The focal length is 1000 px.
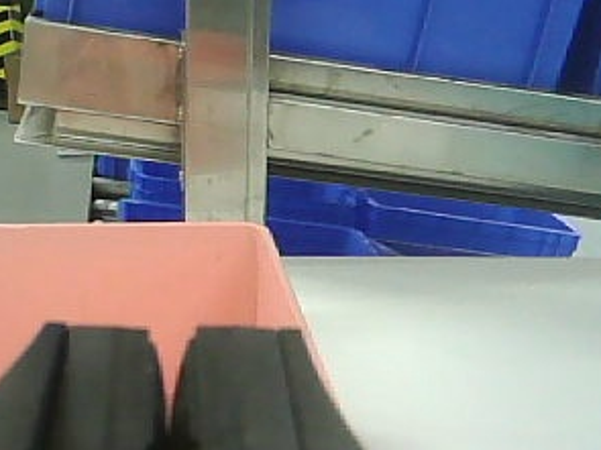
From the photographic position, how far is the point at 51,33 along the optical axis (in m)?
0.772

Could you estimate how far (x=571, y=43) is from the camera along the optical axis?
89.0cm

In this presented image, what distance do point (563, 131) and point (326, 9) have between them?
21.8 cm

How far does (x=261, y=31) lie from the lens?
666 millimetres

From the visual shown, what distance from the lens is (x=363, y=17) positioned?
0.827m

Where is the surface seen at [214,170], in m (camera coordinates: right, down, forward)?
(-0.062, -0.040, 0.737)

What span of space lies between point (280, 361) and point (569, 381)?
0.572m

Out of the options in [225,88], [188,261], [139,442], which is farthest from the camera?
[225,88]

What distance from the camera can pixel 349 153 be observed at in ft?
2.708

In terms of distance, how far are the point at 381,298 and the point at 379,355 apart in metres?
0.093

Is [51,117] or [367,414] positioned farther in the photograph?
[51,117]

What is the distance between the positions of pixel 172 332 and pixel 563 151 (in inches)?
17.10

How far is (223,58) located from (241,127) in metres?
0.051

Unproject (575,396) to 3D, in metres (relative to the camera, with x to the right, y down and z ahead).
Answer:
(0.159, 0.100, 0.633)

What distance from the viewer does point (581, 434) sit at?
0.593 meters

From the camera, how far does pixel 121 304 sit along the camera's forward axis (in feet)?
1.752

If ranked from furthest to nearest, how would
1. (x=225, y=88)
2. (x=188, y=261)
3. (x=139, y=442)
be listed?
1. (x=225, y=88)
2. (x=188, y=261)
3. (x=139, y=442)

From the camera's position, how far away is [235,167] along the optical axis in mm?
734

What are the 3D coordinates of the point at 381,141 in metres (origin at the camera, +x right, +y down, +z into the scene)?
(0.064, -0.067, 0.826)

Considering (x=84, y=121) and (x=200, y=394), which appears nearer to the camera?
(x=200, y=394)

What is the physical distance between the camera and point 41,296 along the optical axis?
522 mm

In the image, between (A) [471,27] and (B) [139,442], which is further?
(A) [471,27]

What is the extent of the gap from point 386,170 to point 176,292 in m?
0.347
